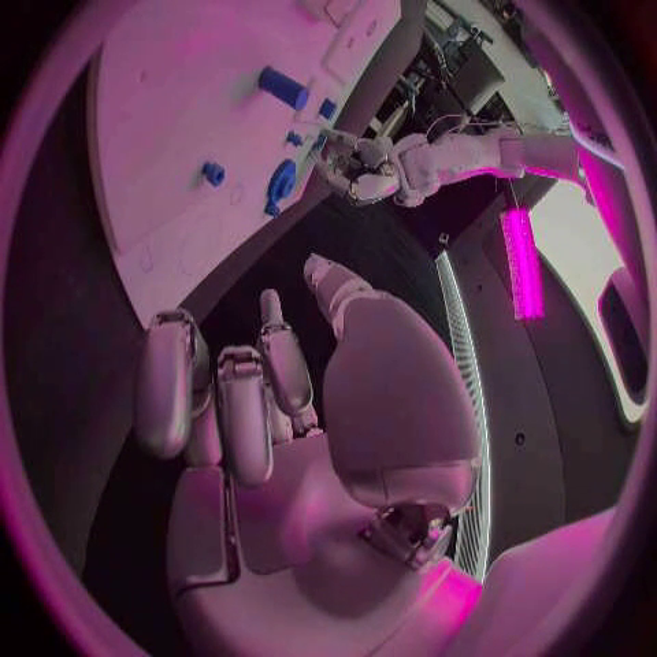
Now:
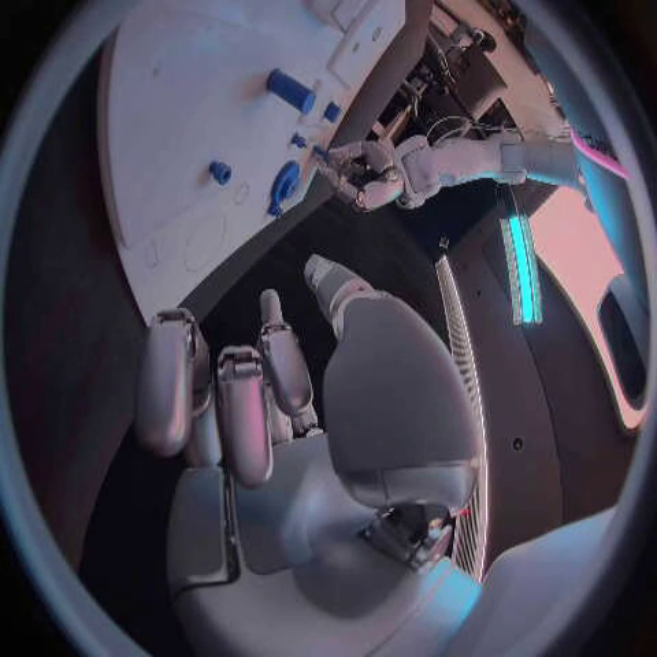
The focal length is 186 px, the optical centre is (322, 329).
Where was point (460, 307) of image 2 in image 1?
[461, 304]
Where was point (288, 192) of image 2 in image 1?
[284, 191]
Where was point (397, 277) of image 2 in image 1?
[397, 274]
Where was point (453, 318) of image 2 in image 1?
[454, 315]
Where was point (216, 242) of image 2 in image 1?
[213, 244]
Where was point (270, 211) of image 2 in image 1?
[267, 211]
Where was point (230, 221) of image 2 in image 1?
[226, 221]
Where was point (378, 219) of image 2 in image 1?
[378, 218]
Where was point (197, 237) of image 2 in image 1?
[193, 239]
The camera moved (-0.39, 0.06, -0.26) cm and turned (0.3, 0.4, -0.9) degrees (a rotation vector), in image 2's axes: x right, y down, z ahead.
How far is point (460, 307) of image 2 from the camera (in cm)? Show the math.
Same point in image 1: (461, 304)
Lens distortion: too large to triangulate
Depth by eye ≈ 179.3 cm
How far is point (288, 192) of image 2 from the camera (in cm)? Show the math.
Same point in image 1: (284, 191)
Lens distortion: too large to triangulate
Depth by eye ≈ 26.4 cm
